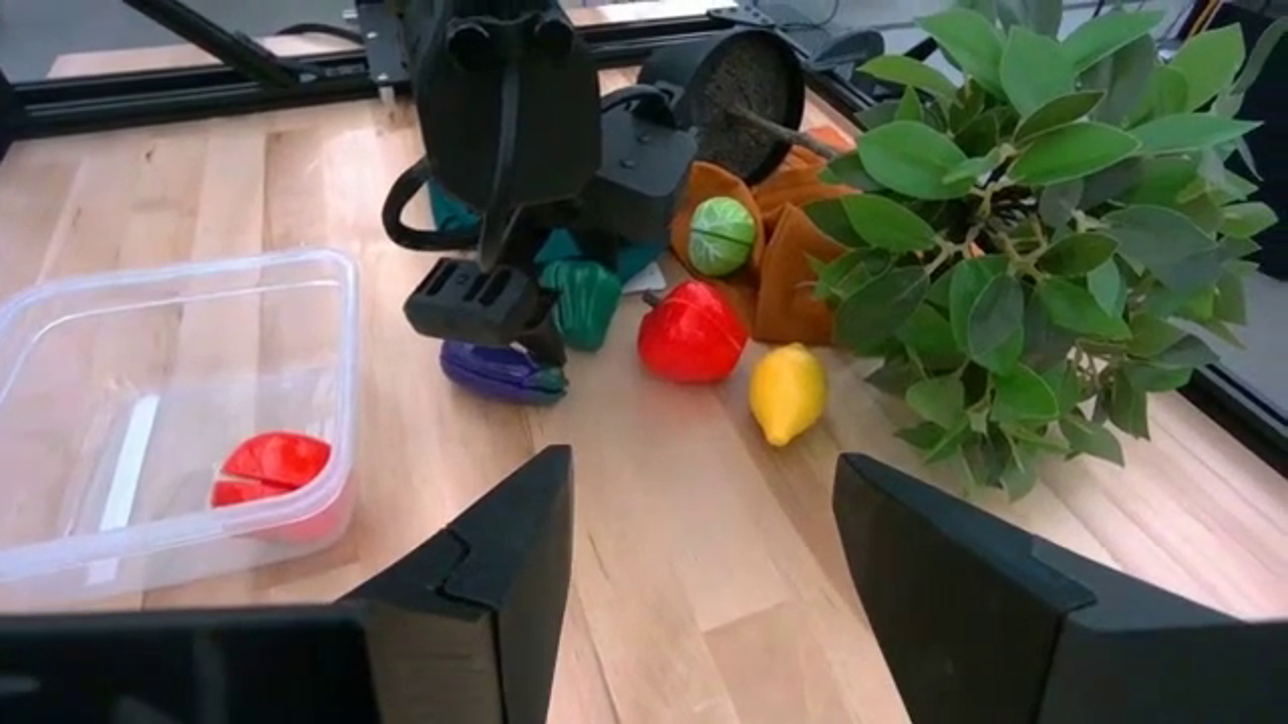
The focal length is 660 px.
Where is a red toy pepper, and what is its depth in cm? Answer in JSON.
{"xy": [691, 330], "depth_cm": 36.8}
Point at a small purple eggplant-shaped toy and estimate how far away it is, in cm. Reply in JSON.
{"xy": [504, 373], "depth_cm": 36.6}
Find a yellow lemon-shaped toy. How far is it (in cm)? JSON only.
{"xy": [787, 393], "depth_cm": 35.2}
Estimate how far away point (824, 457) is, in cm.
36.2
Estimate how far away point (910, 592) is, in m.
0.085
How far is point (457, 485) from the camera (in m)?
0.341
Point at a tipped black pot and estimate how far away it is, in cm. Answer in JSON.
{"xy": [735, 85], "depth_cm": 50.2}
